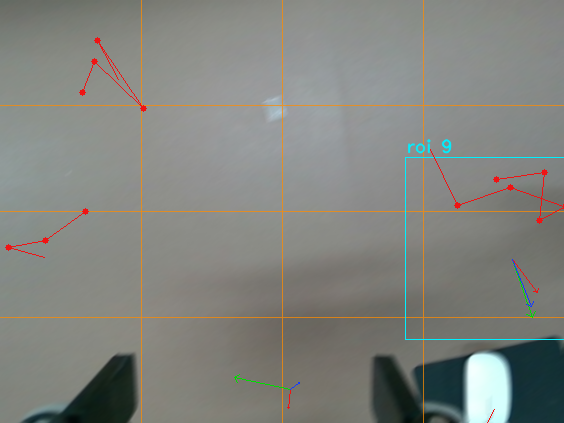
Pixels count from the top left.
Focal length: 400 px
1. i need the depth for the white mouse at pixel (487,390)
about 21.4 inches
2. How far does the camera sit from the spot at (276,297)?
about 23.1 inches
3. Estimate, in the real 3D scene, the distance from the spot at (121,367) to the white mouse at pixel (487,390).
about 22.1 inches
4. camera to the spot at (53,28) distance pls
about 22.9 inches
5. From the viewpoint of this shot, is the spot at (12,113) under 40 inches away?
yes
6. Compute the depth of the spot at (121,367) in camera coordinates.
about 5.4 inches
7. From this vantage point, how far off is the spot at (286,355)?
about 23.5 inches
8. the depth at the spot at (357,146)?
about 21.8 inches
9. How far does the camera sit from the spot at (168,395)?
about 24.5 inches
